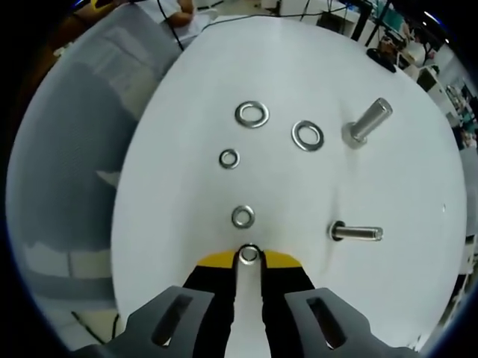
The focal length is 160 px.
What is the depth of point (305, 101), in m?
0.159
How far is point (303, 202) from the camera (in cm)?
13.2
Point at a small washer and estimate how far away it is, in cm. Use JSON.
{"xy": [258, 123], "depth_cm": 15.1}
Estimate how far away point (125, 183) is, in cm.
14.1
